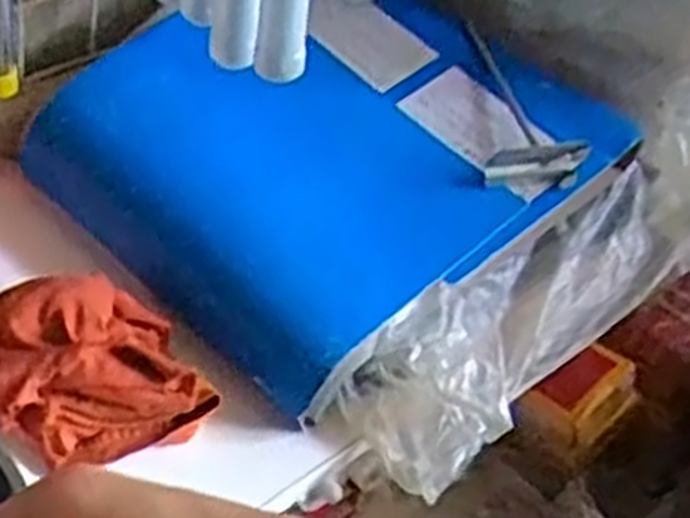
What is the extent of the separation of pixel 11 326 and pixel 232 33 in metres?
0.17

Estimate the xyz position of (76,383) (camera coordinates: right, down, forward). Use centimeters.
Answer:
(-12.1, 5.6, 48.8)

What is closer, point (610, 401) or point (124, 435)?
point (124, 435)

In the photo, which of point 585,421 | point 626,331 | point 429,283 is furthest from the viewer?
point 626,331

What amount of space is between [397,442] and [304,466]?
0.05m

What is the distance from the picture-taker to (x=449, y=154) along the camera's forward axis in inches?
24.61

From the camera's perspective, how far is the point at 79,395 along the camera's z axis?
490mm

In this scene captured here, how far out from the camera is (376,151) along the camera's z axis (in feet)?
2.03

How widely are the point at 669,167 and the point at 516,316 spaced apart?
167mm

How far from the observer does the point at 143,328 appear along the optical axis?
21.13 inches

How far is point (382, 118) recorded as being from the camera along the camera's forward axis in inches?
25.20

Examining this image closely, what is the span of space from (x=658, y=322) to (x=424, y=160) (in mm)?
354

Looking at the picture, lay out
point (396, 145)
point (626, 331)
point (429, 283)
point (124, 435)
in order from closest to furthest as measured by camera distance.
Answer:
point (124, 435) < point (429, 283) < point (396, 145) < point (626, 331)

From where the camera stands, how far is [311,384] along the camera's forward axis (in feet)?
1.73

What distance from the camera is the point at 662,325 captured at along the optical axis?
2.912 feet

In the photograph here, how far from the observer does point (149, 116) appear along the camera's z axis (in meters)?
0.58

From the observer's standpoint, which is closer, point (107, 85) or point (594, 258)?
point (107, 85)

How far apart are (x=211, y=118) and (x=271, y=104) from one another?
0.131ft

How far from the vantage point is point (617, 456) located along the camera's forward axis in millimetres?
878

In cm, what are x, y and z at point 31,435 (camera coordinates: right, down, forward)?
(-13.8, 7.8, 47.5)

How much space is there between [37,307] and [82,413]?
0.06 metres

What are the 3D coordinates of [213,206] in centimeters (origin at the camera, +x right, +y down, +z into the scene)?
(-6.8, -2.7, 56.7)

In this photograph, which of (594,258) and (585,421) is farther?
(585,421)
